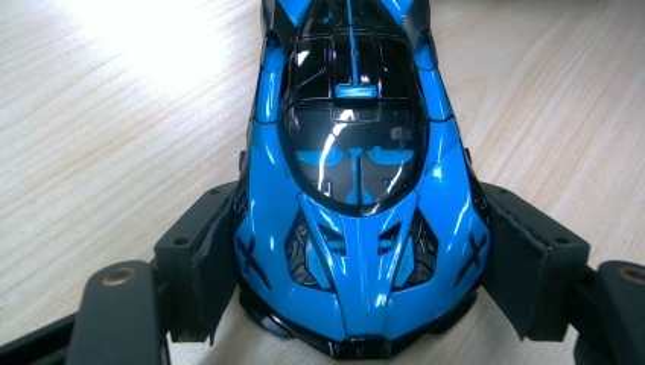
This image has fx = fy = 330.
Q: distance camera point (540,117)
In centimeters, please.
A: Roughly 13.4 centimeters
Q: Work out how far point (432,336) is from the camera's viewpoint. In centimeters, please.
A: Roughly 9.3 centimeters
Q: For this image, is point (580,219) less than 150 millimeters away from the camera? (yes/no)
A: Yes
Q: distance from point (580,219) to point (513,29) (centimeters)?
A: Roughly 10.3 centimeters
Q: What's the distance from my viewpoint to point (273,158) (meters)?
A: Roughly 0.086 meters
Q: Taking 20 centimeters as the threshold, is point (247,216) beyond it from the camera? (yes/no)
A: No
